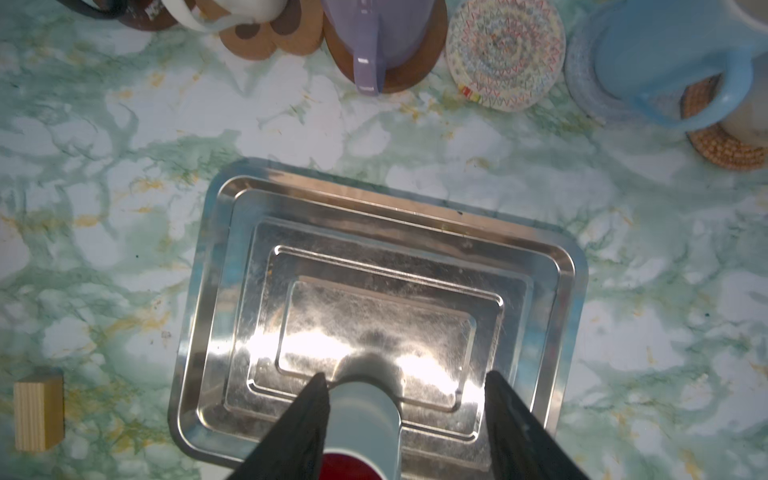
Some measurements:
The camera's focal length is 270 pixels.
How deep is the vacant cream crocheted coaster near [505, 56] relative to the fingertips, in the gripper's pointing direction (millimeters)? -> Approximately 225 mm.
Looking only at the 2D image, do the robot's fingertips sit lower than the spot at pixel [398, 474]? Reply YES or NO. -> NO.
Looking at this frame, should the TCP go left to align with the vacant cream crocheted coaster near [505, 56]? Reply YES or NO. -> NO.
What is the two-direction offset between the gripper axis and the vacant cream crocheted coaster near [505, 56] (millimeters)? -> 95 mm to the right, then 114 mm up.
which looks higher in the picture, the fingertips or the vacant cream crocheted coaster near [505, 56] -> The vacant cream crocheted coaster near [505, 56].
